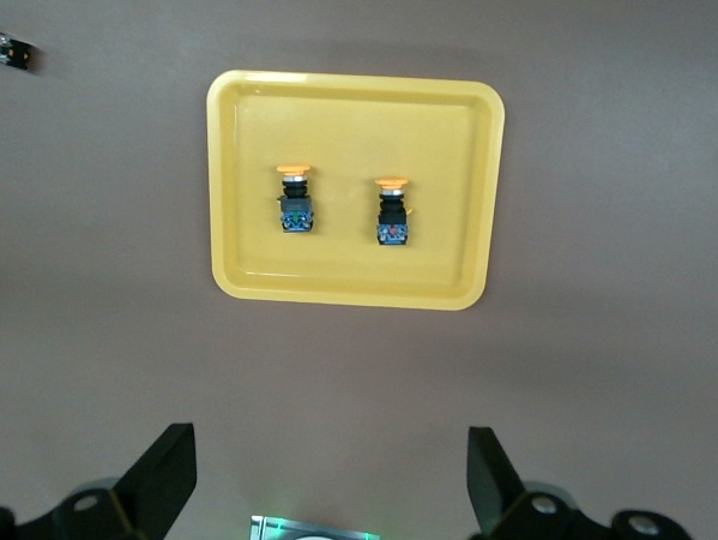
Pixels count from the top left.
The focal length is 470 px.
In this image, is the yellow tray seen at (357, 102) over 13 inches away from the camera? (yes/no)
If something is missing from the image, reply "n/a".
Yes.
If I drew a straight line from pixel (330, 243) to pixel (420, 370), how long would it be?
8.2 inches.
